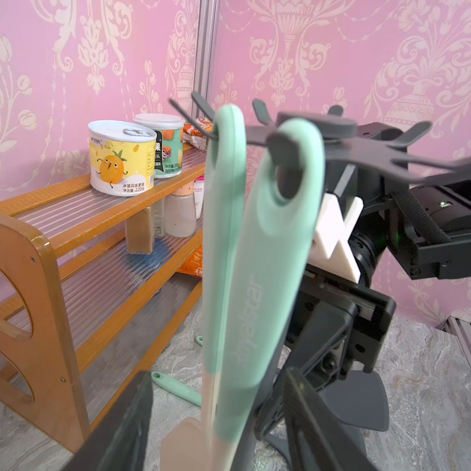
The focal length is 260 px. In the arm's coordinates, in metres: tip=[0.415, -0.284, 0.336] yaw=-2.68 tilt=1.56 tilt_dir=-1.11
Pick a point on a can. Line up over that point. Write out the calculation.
Can: pixel (123, 143)
Spot straight below the gripper: (216, 392)
Gap right in the image ≈ -0.103 m
Gap up in the image ≈ 0.224 m
Image right, in the arm's axes = (cos(yaw), sin(yaw)) = (cos(-2.68), sin(-2.68)) = (-0.895, -0.445)
Image up, in the arm's axes = (-sin(yaw), cos(yaw)) = (0.445, -0.895)
Move = gap right × image right + gap up × image up = -0.103 × (-0.895, -0.445) + 0.224 × (0.445, -0.895) = (0.192, -0.155) m
Target = tip + move = (0.415, -0.284) + (0.192, -0.155) = (0.607, -0.439) m
Length of the move = √(0.192² + (-0.155)²) = 0.247 m
Already lined up (within 0.02 m)? 0.247 ≥ 0.02, so no
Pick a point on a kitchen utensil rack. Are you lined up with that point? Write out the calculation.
Kitchen utensil rack: pixel (42, 318)
Spot straight below the gripper: (216, 392)
Gap right in the image ≈ -0.140 m
Gap up in the image ≈ 0.105 m
Image right, in the arm's axes = (cos(yaw), sin(yaw)) = (cos(-2.68), sin(-2.68)) = (-0.895, -0.445)
Image up, in the arm's axes = (-sin(yaw), cos(yaw)) = (0.445, -0.895)
Move = gap right × image right + gap up × image up = -0.140 × (-0.895, -0.445) + 0.105 × (0.445, -0.895) = (0.172, -0.032) m
Target = tip + move = (0.415, -0.284) + (0.172, -0.032) = (0.587, -0.316) m
Length of the move = √(0.172² + (-0.032)²) = 0.175 m
Lined up (within 0.02 m)? 0.175 ≥ 0.02, so no
